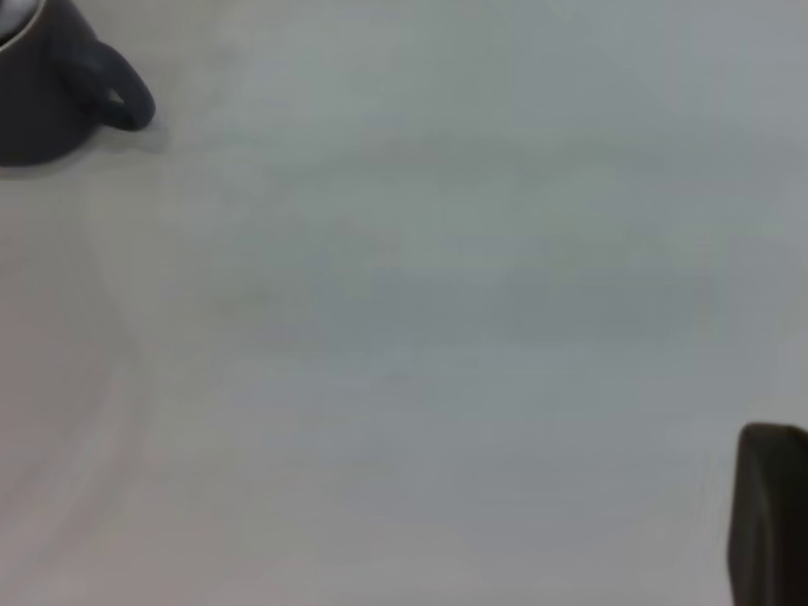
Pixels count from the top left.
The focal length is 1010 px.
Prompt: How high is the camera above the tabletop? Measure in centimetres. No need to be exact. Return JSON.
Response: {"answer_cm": 47}

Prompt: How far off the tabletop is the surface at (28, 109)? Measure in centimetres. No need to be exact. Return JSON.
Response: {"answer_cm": 3}

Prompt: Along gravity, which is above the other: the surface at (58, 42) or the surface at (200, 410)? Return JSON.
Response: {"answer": "surface at (58, 42)"}

